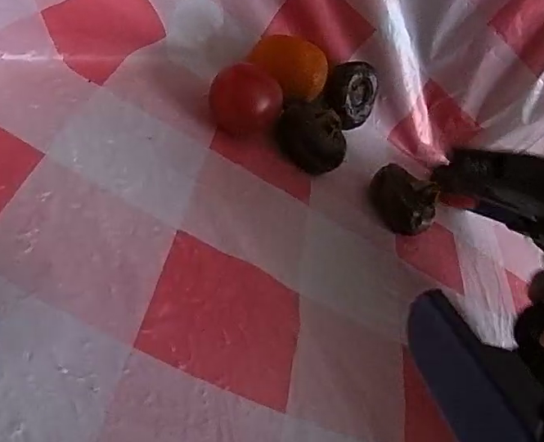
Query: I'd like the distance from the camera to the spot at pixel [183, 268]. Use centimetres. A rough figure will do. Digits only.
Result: 18
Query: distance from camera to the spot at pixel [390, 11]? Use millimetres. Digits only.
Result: 294
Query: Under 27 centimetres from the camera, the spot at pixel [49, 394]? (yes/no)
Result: Yes
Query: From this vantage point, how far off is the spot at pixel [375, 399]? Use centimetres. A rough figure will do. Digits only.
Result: 19
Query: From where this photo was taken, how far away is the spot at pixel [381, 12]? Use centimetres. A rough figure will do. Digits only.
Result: 29
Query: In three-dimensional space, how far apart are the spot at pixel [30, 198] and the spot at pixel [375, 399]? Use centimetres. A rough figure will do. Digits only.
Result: 15
